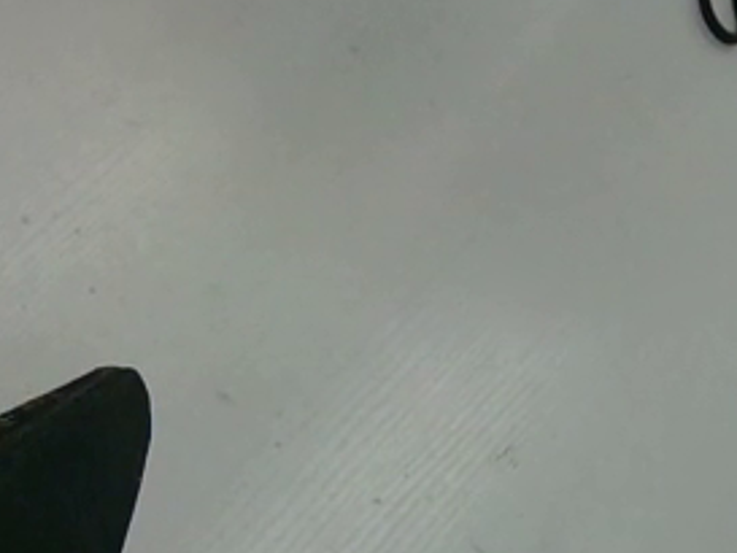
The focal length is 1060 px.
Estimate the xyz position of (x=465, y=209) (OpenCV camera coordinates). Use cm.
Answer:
(3.9, -2.7, 41.8)

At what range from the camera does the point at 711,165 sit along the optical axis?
466 millimetres

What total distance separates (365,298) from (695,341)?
15.1 centimetres

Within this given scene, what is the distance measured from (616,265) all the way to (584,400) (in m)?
0.06

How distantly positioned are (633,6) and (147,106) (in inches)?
8.79

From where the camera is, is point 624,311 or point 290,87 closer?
point 290,87

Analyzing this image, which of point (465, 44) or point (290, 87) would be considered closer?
point (290, 87)

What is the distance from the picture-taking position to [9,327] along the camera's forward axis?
35.4cm

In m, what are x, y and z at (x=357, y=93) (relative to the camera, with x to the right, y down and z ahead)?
(-0.003, -0.071, 0.413)

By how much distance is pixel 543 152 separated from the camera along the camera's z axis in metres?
0.44

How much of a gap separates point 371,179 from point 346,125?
0.89 inches

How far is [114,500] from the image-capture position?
14.3cm

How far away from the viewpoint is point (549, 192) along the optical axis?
43.4 centimetres

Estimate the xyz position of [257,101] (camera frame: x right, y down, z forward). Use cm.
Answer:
(-4.0, -6.5, 39.8)

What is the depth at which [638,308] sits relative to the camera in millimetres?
437

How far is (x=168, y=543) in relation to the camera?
1.169ft

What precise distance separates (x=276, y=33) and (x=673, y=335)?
0.672ft

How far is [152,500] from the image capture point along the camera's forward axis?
0.36 metres

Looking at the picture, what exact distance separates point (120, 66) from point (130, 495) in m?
0.26

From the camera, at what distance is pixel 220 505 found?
364 millimetres
